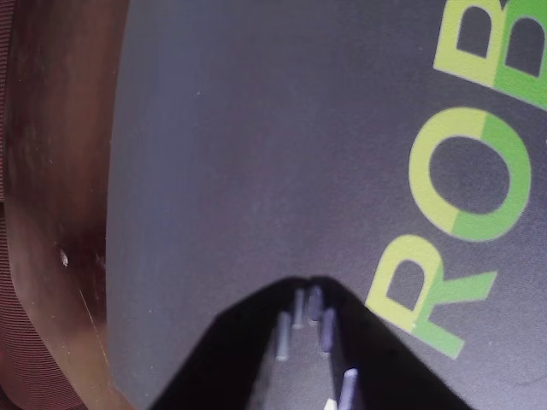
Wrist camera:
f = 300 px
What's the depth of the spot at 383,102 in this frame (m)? ~0.105 metres
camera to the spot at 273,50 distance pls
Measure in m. ~0.121 metres
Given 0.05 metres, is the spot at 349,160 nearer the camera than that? no
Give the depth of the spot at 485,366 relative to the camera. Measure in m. ~0.116 metres
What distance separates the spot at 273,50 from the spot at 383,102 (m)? ~0.049 metres
